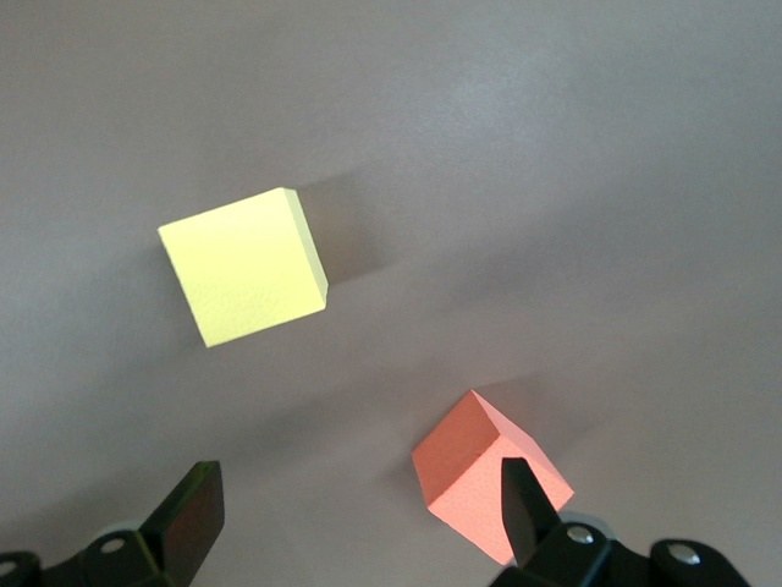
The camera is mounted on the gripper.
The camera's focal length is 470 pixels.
Compared with the yellow block @ 246,262, is the orange block @ 457,459 on the right or the left in the picture? -> right
Does a forward move of 8 cm leave the gripper's fingertips short of the yellow block @ 246,262? True or false? -> false
For moving the yellow block @ 246,262 to the orange block @ 457,459, state the direction in the image: up or down. -> down
